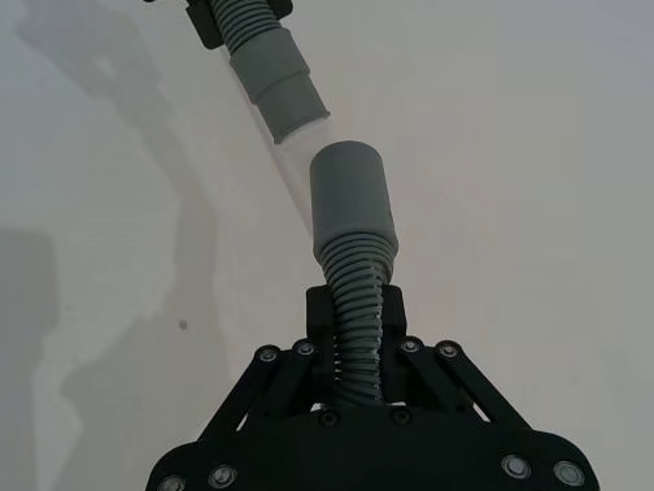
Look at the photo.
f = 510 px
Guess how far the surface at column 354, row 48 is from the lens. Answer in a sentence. From the lens, the surface at column 354, row 48 is about 16.2 in away.
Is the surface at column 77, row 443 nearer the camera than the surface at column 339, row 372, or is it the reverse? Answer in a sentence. The surface at column 77, row 443 and the surface at column 339, row 372 differ in depth, and the closer of them is the surface at column 339, row 372.
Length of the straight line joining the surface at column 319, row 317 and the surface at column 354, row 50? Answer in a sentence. The surface at column 319, row 317 and the surface at column 354, row 50 are 12.4 in apart.
